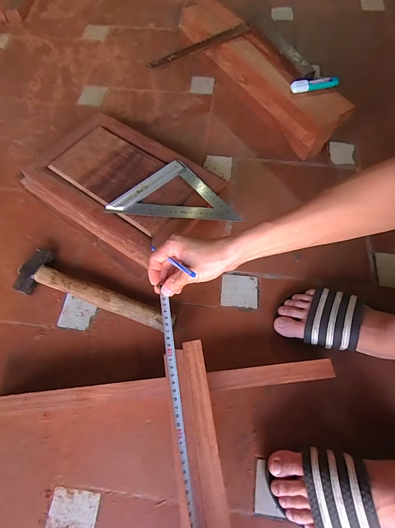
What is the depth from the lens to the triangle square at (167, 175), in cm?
55.0
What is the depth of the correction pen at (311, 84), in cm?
61.2
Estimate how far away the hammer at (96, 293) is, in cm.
52.3
